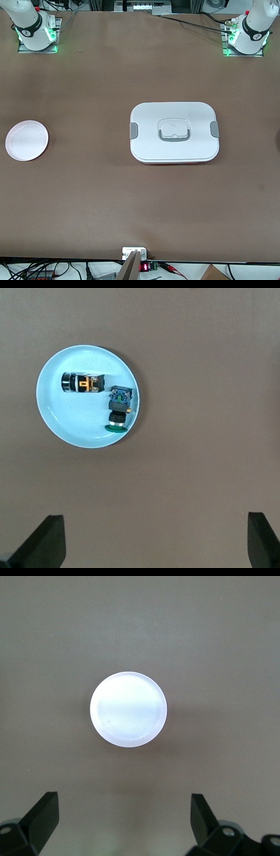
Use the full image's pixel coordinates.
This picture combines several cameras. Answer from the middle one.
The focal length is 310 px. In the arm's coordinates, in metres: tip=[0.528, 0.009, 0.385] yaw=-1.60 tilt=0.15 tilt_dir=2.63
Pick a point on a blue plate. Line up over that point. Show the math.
Blue plate: pixel (77, 417)
Spot straight below the gripper: (187, 389)
Offset right in the image ≈ -0.203 m
Offset up in the image ≈ -0.049 m
Image right, in the arm's axes = (cos(yaw), sin(yaw)) = (cos(-1.60), sin(-1.60)) = (-0.029, -1.000)
Image up, in the arm's axes = (-sin(yaw), cos(yaw)) = (1.000, -0.029)
Move = offset right × image right + offset up × image up = -0.203 × (-0.029, -1.000) + (-0.049) × (1.000, -0.029) = (-0.043, 0.204) m
Goal = tip + move = (0.528, 0.009) + (-0.043, 0.204) = (0.485, 0.213) m
Distance to move = √((-0.043)² + 0.204²) = 0.208 m
Lined up already (within 0.02 m)? 0.208 ≥ 0.02, so no
